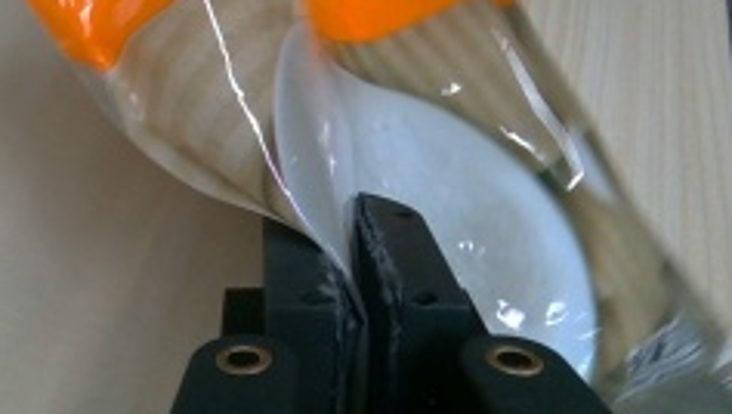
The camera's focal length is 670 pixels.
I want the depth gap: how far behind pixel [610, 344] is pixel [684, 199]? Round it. About 0.06 m.
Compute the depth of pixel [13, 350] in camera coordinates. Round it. About 0.12 m.
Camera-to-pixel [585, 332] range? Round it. About 0.13 m.
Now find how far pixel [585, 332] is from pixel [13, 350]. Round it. About 0.11 m.
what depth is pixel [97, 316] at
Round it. About 0.13 m.
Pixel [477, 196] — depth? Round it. About 0.14 m.
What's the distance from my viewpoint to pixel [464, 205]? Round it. About 0.13 m.
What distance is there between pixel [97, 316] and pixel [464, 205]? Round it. About 0.08 m.
